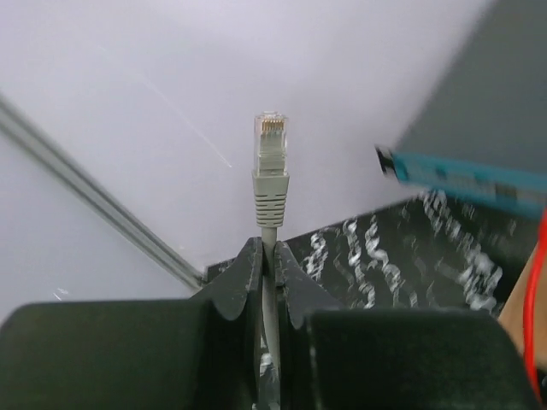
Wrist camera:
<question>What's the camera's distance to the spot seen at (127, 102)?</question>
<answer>19.2 inches</answer>
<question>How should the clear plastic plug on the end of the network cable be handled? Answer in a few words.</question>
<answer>Gently, without bending its locking tab.</answer>
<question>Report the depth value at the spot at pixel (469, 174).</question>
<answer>11.1 inches</answer>
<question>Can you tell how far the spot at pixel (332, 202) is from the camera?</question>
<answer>26.2 inches</answer>
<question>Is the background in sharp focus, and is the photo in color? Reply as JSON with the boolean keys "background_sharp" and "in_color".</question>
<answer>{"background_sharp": false, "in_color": true}</answer>
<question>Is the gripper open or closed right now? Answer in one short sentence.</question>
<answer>The gripper is closed on the grey cable.</answer>
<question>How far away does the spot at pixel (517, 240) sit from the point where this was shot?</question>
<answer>20.6 inches</answer>
